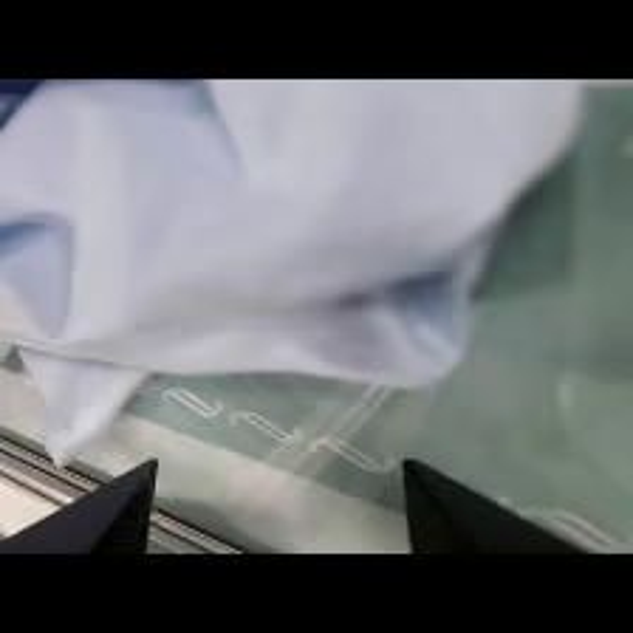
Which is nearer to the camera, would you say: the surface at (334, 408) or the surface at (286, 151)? the surface at (286, 151)
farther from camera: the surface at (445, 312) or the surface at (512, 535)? the surface at (445, 312)
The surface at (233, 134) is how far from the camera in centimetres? about 19.0 cm
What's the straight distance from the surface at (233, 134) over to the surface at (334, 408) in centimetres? about 9.9 cm
